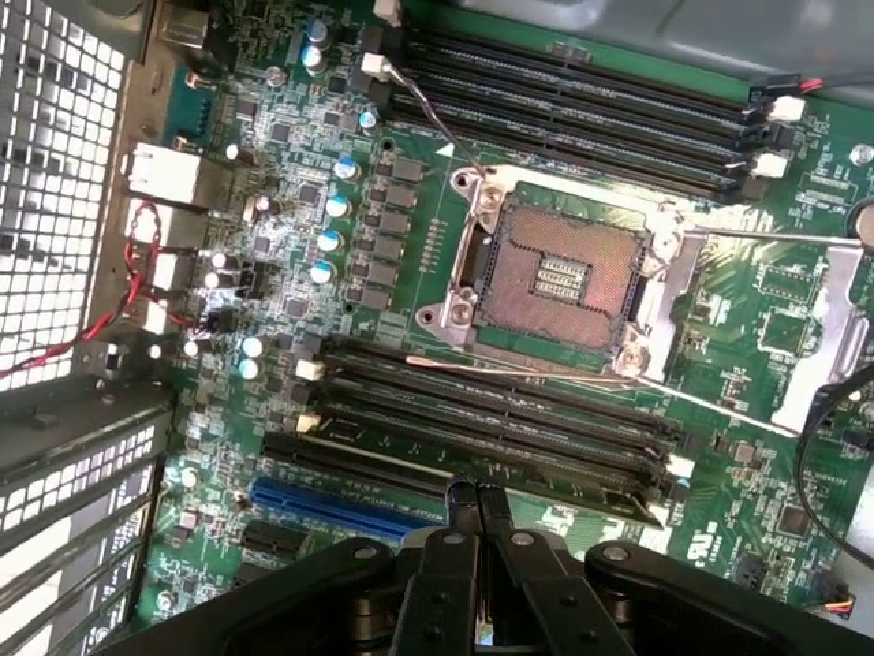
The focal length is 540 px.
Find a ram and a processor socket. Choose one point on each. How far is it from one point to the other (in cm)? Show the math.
Ram: pixel (411, 438), depth: about 21.4 cm
Processor socket: pixel (560, 274), depth: about 21.3 cm
Offset across the image: about 8.8 cm
Depth offset = 21.4 - 21.3 = 0.1 cm
Straight-line distance = sqrt(offset across the image^2 + depth offset^2) = sqrt(8.8^2 + 0.1^2) = 8.8 cm
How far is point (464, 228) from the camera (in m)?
0.21
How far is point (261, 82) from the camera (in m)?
0.21
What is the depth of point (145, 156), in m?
0.19
